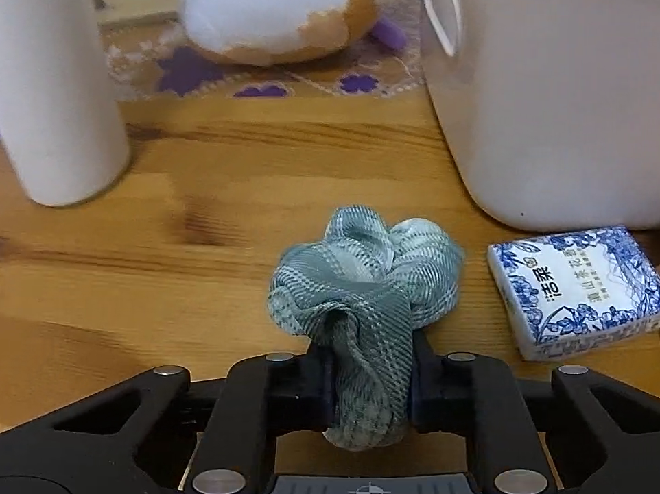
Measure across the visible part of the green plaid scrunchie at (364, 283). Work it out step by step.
Actual size ≈ 3.7 cm
Edge pixels: (269, 290), (411, 344)
Size in the image = sqrt((411 - 269)^2 + (344 - 290)^2) = 152 px
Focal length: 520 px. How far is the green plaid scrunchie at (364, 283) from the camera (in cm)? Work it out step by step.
Depth = focal length * actual size / size in the image = 520 * 3.7 / 152 = 12.7 cm
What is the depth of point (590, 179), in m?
0.187
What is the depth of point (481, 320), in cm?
18.8
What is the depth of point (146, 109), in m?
0.297
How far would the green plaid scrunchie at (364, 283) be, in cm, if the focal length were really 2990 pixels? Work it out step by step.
Depth = focal length * actual size / size in the image = 2990 * 3.7 / 152 = 72.8 cm
